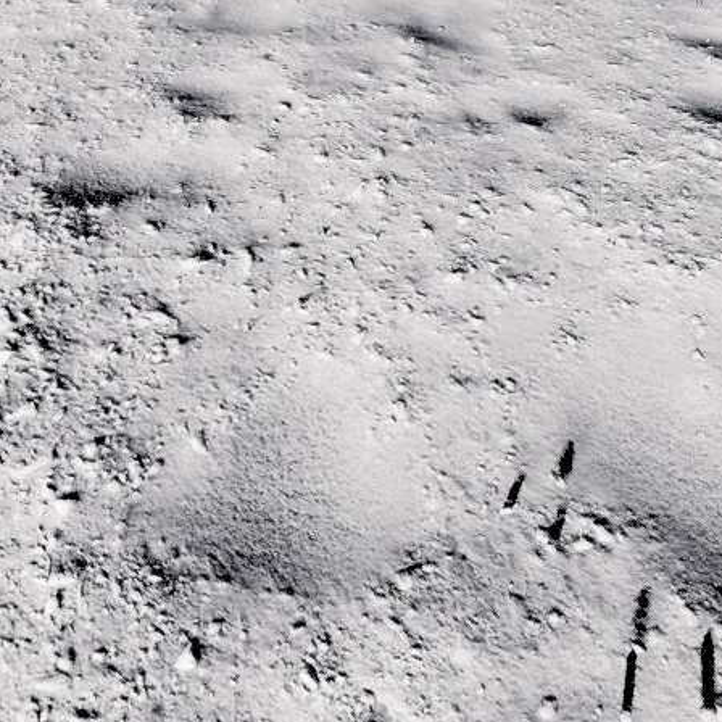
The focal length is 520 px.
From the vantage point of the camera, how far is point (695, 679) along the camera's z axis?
1.62 meters

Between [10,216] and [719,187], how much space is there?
4.04 meters

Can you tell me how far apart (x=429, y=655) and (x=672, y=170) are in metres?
2.99

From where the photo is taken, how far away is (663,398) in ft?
6.97

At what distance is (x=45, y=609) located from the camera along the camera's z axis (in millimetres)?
1861

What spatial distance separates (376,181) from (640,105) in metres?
2.06

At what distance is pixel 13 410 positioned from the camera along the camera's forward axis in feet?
7.44

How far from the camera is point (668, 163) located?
2978mm

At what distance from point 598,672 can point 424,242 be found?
77.5 inches

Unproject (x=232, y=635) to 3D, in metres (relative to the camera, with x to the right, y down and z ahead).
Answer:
(-0.40, 0.87, 1.78)

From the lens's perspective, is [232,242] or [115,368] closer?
[115,368]

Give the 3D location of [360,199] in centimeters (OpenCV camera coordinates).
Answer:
(0, -93, 289)

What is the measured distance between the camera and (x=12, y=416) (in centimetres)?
225

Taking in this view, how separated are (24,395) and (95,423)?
351 mm

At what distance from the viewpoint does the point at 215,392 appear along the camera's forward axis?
89.1 inches

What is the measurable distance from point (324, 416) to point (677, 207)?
234 centimetres

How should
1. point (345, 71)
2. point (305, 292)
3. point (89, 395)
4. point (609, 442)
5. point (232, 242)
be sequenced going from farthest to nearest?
point (345, 71) > point (232, 242) > point (305, 292) > point (89, 395) > point (609, 442)

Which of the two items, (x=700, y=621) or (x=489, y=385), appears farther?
(x=489, y=385)

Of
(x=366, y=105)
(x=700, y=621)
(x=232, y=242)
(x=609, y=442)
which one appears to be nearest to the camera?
(x=700, y=621)

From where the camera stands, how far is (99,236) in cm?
280

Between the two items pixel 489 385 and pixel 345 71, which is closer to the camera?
pixel 489 385

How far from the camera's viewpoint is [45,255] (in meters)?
2.74

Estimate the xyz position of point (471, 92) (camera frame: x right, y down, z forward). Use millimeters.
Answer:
(797, -1930, 3502)
